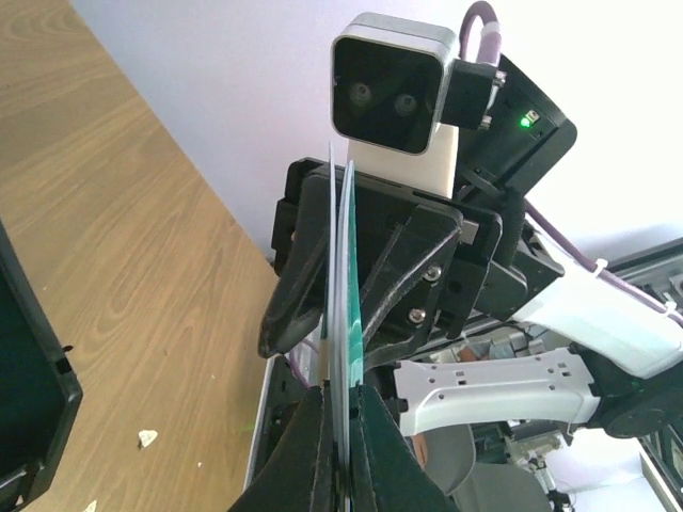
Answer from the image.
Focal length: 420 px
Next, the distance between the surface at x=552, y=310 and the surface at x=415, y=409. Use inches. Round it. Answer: 6in.
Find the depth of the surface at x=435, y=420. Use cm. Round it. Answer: 41cm.
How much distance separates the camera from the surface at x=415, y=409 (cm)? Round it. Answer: 40cm.
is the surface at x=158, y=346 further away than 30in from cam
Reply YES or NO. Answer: NO.
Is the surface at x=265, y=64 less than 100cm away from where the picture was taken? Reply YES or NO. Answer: YES.
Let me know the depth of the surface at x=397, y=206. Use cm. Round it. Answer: 17cm.
